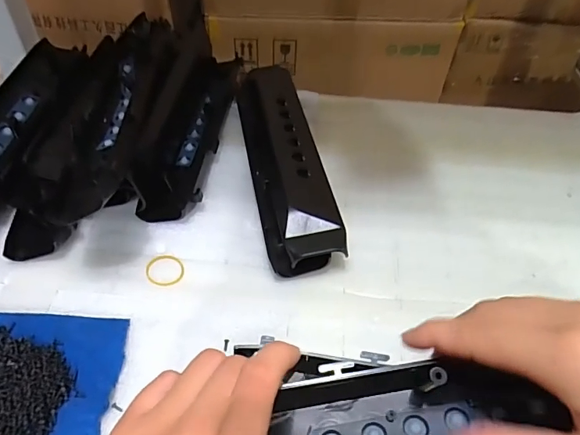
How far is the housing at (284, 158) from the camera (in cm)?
43.6
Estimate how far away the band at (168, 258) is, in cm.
36.5
